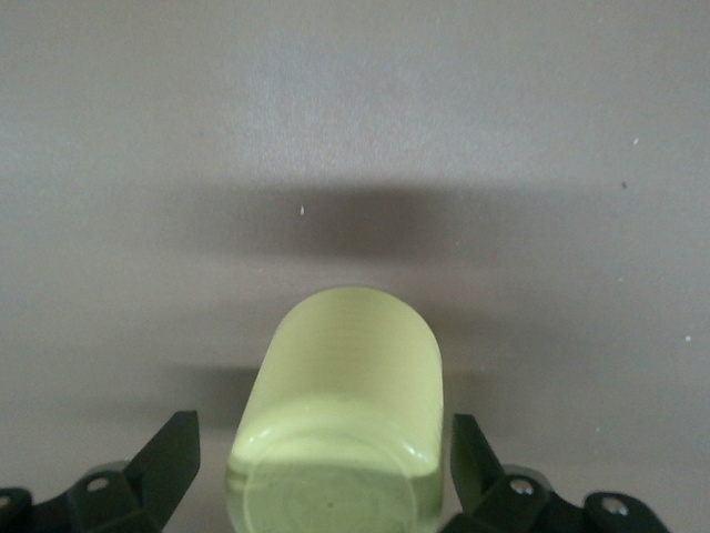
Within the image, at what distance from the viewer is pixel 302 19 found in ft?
0.532

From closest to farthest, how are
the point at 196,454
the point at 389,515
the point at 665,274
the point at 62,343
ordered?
the point at 389,515 < the point at 196,454 < the point at 665,274 < the point at 62,343

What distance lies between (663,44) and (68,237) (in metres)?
0.248

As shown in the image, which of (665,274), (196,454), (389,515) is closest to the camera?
(389,515)

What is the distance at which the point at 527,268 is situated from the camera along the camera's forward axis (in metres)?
0.173

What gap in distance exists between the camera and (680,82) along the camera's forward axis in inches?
6.21

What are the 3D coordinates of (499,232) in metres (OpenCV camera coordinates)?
(0.057, -0.014, 0.172)

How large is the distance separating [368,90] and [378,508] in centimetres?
14.1

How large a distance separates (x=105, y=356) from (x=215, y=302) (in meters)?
0.059

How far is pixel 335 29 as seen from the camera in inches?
6.39

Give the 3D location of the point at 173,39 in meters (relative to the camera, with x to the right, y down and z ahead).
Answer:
(-0.072, -0.090, 0.167)

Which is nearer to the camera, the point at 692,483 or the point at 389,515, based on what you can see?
the point at 389,515

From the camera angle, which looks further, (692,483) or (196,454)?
(692,483)

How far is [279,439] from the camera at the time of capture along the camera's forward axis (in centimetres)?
10.2

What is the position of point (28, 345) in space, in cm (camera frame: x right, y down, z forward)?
(-15.0, 3.5, 19.4)

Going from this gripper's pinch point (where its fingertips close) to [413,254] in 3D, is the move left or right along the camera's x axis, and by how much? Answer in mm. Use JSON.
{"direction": "right", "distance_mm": 33}

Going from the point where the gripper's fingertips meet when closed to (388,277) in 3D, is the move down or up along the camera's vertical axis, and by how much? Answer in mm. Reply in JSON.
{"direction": "up", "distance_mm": 56}

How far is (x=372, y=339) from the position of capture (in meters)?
0.133

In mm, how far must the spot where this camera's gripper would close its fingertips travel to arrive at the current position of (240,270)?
73

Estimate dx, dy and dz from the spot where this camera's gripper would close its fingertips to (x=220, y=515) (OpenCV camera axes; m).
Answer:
(-0.055, 0.058, 0.039)

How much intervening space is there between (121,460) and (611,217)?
240mm

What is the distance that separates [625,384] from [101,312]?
22.8 cm

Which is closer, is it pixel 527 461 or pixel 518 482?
pixel 518 482

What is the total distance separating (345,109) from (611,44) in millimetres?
101

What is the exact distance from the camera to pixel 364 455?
9.9cm

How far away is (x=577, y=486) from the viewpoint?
189 millimetres

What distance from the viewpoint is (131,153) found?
17.6 centimetres
